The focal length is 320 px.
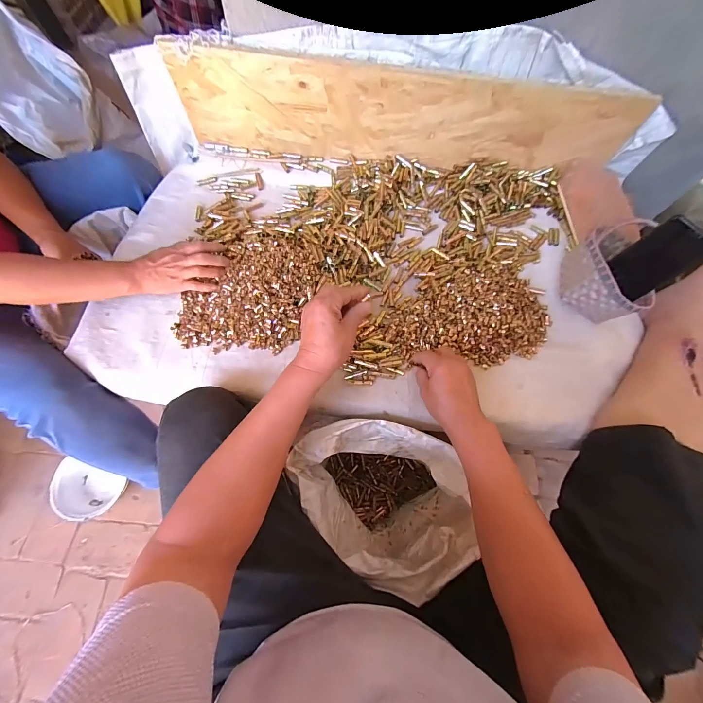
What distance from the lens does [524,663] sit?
31.4 centimetres

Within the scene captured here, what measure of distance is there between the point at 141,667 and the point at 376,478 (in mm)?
625

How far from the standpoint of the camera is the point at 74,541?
76.7 centimetres

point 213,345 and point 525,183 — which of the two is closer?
point 213,345

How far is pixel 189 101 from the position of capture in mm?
651

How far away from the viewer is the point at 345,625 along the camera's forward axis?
1.105ft

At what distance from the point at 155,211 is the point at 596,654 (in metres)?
1.00

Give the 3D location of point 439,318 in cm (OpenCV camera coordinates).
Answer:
(15.7, -5.9, 56.0)

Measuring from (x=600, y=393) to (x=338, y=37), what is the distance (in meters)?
0.75

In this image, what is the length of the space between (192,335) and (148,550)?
13.15 inches

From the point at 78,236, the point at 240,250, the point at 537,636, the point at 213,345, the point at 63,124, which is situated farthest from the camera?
the point at 63,124

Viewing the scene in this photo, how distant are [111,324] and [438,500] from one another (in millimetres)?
721

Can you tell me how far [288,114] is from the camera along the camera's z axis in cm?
65.3

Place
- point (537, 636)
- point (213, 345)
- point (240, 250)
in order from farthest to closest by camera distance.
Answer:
1. point (240, 250)
2. point (213, 345)
3. point (537, 636)

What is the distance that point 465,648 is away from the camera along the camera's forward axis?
0.45 metres

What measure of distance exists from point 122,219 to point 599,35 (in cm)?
96.8

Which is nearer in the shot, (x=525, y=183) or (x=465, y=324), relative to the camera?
(x=465, y=324)

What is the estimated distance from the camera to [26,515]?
78.1cm

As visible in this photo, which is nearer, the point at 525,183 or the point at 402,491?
the point at 525,183

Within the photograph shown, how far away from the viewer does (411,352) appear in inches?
20.93

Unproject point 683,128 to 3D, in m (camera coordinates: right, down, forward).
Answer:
(0.649, -0.435, 0.616)

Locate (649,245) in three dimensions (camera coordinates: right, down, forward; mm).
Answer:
(448, -160, 475)

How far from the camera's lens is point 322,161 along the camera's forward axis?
728 millimetres
